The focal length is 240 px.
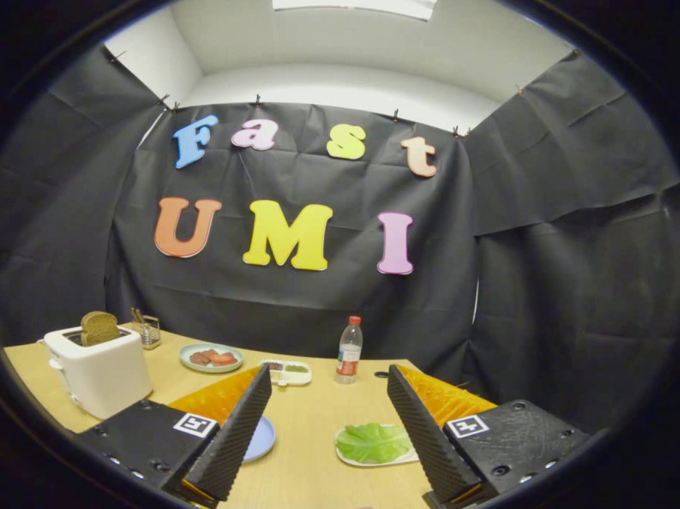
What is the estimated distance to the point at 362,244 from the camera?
3.416 feet

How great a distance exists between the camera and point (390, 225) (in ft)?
3.482

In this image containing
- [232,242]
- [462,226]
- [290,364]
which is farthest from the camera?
[462,226]

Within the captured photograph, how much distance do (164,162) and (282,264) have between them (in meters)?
0.926

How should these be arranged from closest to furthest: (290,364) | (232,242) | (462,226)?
(290,364), (232,242), (462,226)

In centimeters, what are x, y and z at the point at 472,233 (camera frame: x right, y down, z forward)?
(65.2, -12.0, 105.7)

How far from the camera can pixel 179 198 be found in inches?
36.97

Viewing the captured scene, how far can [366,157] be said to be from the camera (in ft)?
3.615

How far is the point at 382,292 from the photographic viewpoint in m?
1.023

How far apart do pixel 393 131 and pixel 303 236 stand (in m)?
0.828

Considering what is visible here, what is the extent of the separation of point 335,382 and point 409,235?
2.538 feet

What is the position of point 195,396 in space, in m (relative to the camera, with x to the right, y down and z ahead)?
(-0.070, 0.078, 0.080)

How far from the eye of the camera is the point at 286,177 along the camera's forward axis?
3.384 ft

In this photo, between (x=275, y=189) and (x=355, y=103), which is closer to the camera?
(x=275, y=189)

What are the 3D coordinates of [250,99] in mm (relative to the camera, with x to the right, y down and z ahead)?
(-515, -1042, 1037)

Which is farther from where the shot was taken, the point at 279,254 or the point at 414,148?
the point at 414,148

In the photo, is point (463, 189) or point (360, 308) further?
point (463, 189)

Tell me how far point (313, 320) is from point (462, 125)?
1.543m

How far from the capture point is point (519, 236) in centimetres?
76.3

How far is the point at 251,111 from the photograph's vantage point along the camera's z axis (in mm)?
1034

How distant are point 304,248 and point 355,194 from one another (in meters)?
0.365

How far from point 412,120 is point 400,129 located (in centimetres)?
13.5

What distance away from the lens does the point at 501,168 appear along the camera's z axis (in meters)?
0.862
